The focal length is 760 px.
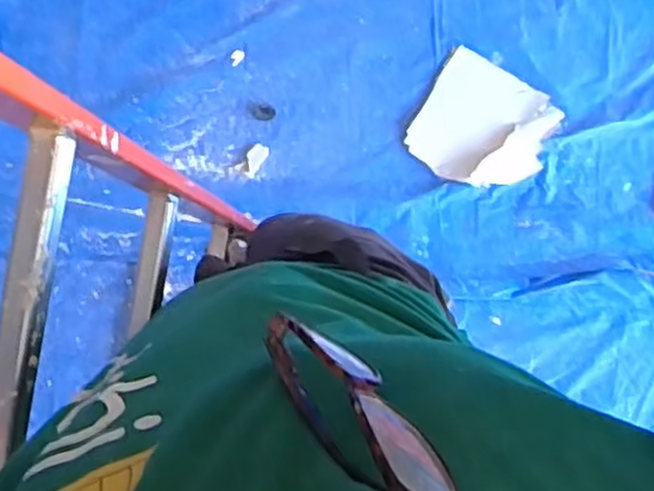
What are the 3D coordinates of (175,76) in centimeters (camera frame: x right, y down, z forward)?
(-47.1, -52.2, 235.0)

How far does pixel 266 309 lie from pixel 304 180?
6.280 ft

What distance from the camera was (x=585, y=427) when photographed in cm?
34.3

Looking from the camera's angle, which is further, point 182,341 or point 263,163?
point 263,163

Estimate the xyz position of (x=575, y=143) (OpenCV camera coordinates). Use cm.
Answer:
(75.9, -31.2, 246.1)

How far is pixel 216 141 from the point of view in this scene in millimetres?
2331

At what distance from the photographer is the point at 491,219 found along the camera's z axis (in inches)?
95.36

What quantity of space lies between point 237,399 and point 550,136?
2.277 metres

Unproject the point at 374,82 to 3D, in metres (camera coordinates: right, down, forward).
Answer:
(0.142, -0.503, 2.418)

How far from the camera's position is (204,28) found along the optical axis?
7.811 feet

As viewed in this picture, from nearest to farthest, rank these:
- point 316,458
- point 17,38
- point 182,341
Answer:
1. point 316,458
2. point 182,341
3. point 17,38

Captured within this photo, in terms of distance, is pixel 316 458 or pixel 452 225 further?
pixel 452 225

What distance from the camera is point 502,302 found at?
240.3 cm

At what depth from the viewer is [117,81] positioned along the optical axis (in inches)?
90.75

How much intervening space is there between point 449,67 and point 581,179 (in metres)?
0.534

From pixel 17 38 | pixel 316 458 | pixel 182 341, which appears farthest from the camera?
pixel 17 38

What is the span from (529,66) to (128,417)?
2.368m

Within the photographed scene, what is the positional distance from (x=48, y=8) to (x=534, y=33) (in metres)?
1.523

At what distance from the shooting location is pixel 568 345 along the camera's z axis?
244.8 cm

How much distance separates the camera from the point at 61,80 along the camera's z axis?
226.4cm

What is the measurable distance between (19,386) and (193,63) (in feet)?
6.372

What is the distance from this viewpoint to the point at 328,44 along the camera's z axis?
7.910ft

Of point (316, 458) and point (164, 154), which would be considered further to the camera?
point (164, 154)
